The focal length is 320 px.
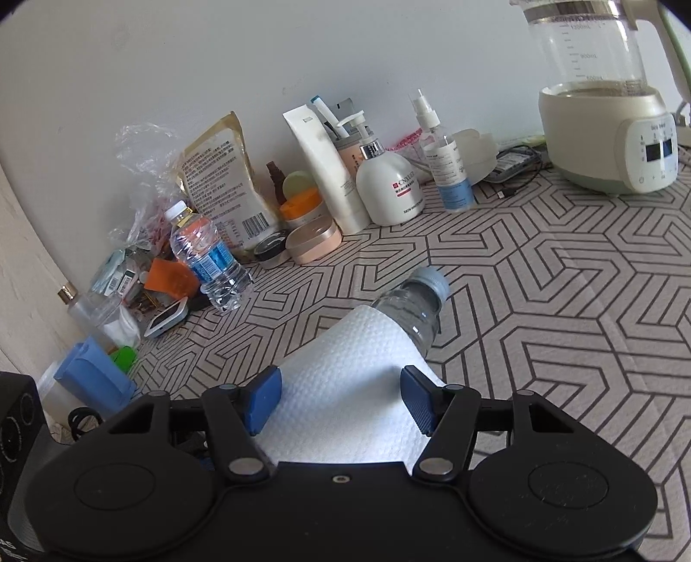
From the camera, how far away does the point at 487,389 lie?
16.6 centimetres

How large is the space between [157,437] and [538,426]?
0.10m

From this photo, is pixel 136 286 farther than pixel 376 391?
Yes

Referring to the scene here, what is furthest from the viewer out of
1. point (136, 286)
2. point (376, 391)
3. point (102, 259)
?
point (102, 259)

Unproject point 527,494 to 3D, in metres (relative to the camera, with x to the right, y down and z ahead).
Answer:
(0.035, 0.036, 0.044)

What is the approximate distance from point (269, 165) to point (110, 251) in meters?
0.56

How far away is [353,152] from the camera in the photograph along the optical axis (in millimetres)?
366

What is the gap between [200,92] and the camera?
0.46 meters

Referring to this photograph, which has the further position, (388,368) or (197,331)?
(197,331)

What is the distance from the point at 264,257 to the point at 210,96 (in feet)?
1.09

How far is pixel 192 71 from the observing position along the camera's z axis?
431mm

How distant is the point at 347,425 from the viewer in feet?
0.40

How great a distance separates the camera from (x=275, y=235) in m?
0.47

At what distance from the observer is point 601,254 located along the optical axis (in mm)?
186

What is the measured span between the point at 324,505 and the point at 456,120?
54.0 centimetres

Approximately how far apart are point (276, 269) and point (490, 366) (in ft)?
1.09

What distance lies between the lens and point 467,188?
1.042ft

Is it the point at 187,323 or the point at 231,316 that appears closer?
the point at 231,316

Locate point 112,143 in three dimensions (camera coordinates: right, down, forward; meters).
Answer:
(-0.515, -0.357, 0.528)

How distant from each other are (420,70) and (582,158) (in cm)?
30.3

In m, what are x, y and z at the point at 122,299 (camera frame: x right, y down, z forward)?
(-0.429, -0.003, 0.532)

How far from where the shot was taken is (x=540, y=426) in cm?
7.3

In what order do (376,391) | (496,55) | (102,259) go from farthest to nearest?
(102,259)
(496,55)
(376,391)
